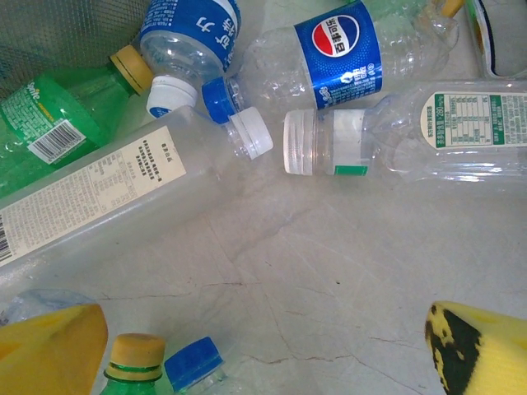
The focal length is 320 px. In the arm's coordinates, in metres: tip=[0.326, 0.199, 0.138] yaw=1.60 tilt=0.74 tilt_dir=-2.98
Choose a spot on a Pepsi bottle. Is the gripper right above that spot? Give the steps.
Pepsi bottle: at (338, 48)
Spot straight below the gripper: (288, 302)
Error right in the picture ≈ 0.037 m
Error up in the picture ≈ 0.142 m
Picture right, in the arm's axes = (cos(yaw), sin(yaw)) = (cos(1.60), sin(1.60)) = (-0.029, 1.000)
Picture up, in the arm's axes = (-sin(yaw), cos(yaw)) = (-1.000, -0.029)
Move = error right · picture right + error up · picture up = 0.037 · (-0.029, 1.000) + 0.142 · (-1.000, -0.029) = (-0.143, 0.033) m
Target = tip + move = (0.326, 0.199) + (-0.143, 0.033) = (0.183, 0.232) m
Length of the move = √((-0.143)² + 0.033²) = 0.147 m
Lined up (within 0.02 m)? 0.147 ≥ 0.02, so no
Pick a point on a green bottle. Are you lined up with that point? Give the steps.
Green bottle: at (58, 115)
Spot straight below the gripper: (288, 302)
Error right in the picture ≈ -0.138 m
Error up in the picture ≈ 0.115 m
Picture right, in the arm's axes = (cos(yaw), sin(yaw)) = (cos(1.60), sin(1.60)) = (-0.029, 1.000)
Picture up, in the arm's axes = (-sin(yaw), cos(yaw)) = (-1.000, -0.029)
Move = error right · picture right + error up · picture up = -0.138 · (-0.029, 1.000) + 0.115 · (-1.000, -0.029) = (-0.111, -0.141) m
Target = tip + move = (0.326, 0.199) + (-0.111, -0.141) = (0.215, 0.058) m
Length of the move = √((-0.111)² + (-0.141)²) = 0.179 m
Lined up (within 0.02 m)? 0.179 ≥ 0.02, so no
